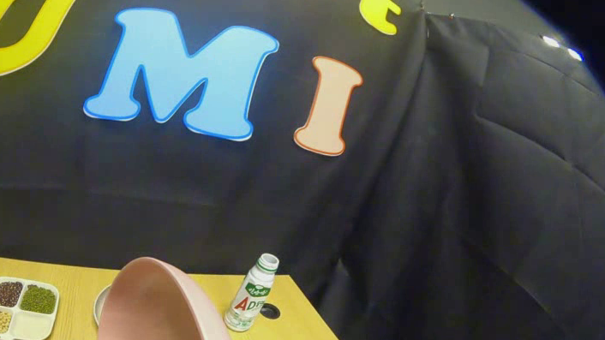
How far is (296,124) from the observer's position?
666mm

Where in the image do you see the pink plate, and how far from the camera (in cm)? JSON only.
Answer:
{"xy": [154, 326], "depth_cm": 16.0}

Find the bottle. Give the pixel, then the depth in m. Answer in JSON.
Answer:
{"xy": [252, 293], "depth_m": 0.436}

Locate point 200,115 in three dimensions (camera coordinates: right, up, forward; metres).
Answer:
(-0.195, 0.134, 0.531)

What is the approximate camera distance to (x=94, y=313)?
12.43 inches

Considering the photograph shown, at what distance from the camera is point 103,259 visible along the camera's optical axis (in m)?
0.484

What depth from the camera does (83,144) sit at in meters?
0.420

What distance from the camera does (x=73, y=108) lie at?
39.3cm

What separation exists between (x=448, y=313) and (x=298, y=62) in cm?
84.0

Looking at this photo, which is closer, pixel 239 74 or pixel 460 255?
pixel 239 74

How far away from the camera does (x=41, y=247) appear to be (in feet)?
1.284

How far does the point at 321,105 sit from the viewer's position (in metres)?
0.694

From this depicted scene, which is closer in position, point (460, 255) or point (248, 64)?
point (248, 64)

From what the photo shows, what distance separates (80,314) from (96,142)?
1.250 ft

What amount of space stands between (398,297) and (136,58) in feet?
3.196

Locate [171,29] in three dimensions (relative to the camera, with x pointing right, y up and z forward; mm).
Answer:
(-223, 344, 456)

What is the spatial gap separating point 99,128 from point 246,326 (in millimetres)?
537

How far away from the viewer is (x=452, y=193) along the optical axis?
2.489 ft

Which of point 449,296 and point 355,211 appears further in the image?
point 355,211
